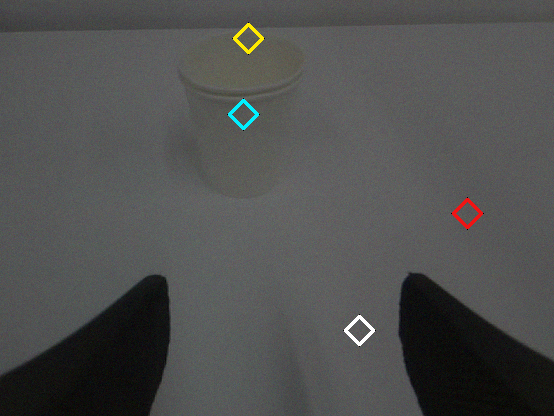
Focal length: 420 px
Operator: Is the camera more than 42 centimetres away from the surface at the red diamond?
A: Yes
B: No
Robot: B
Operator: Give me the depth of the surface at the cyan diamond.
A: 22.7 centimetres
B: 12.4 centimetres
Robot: A
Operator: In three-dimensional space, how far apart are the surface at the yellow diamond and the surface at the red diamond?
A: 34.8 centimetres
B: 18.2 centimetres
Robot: B
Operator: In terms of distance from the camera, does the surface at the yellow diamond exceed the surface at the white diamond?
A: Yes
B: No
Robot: A
